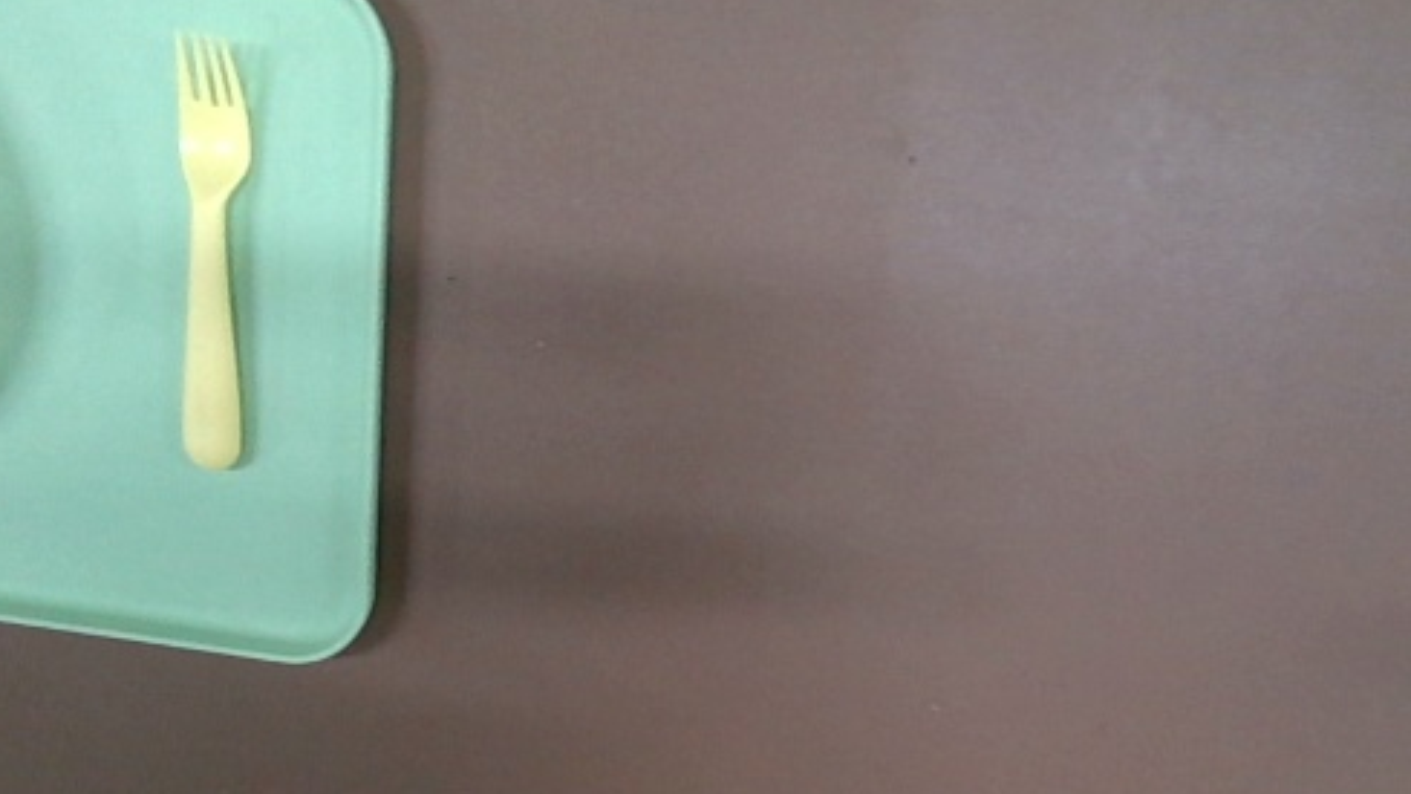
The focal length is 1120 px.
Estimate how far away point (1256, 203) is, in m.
0.406
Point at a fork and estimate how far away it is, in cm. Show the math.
Location: (209, 255)
Edges: (213, 38), (220, 468)
Span in pixels = √((220 − 213)² + (468 − 38)²) = 430 px
Real span ≈ 15.8 cm
Distance from the camera = focal length × real span ÷ span in pixels = 1120 × 15.8 ÷ 430 = 41.2 cm
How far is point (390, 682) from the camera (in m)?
0.466
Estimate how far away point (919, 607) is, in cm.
45.1
